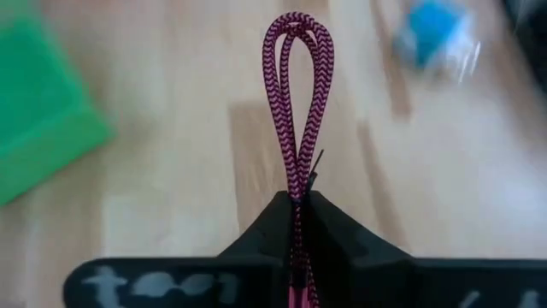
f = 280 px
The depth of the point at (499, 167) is 201 mm.
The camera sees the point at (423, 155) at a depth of 202 mm.
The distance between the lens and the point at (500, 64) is 226 mm.
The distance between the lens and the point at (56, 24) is 226 mm.
